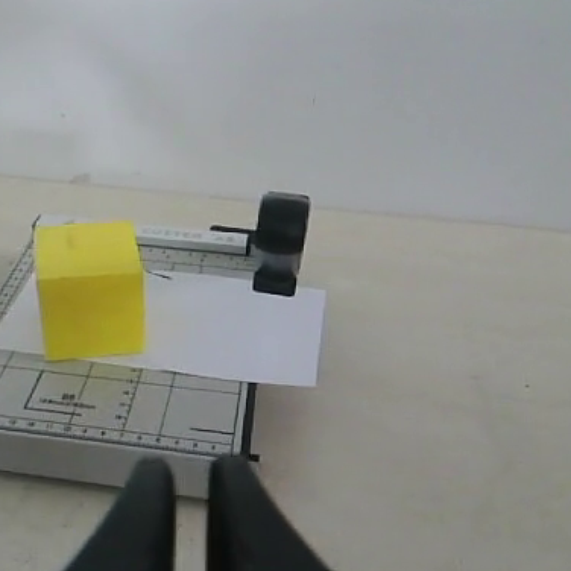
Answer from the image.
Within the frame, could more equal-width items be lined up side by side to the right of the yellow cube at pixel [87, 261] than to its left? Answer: yes
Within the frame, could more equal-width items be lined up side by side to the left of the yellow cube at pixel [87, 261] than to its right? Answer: no
